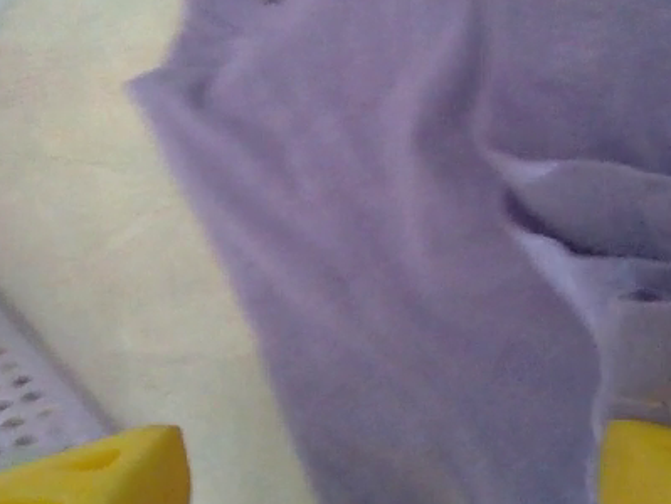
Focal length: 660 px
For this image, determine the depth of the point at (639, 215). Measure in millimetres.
116 millimetres.
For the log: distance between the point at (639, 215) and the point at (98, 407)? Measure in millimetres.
305 millimetres.
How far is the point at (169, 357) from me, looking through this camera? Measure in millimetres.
292 millimetres.
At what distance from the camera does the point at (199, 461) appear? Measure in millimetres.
289 millimetres.
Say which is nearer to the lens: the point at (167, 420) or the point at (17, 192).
The point at (167, 420).
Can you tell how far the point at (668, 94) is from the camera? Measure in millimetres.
113 millimetres.
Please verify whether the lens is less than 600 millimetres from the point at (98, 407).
Yes.
